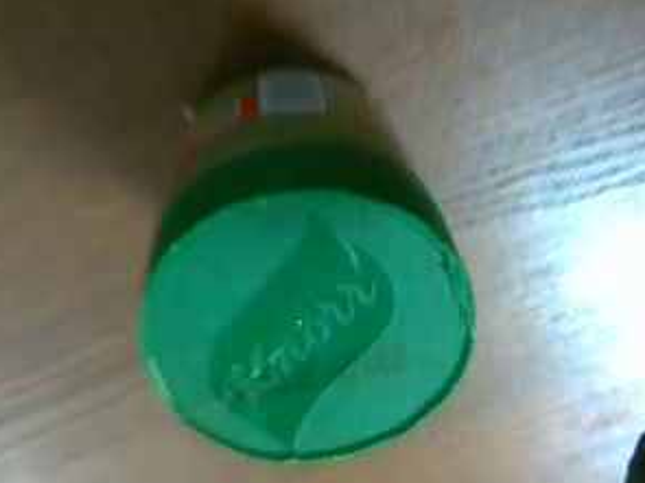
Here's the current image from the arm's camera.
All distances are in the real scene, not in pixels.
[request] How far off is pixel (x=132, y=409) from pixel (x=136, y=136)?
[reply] I'd say 10.5 cm.
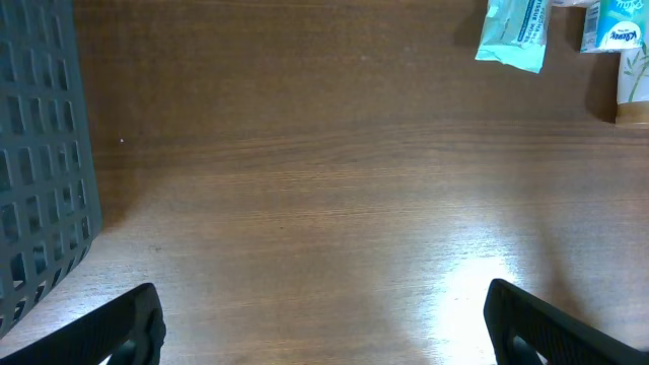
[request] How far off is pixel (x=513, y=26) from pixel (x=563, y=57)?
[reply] I'd say 9.2 cm.
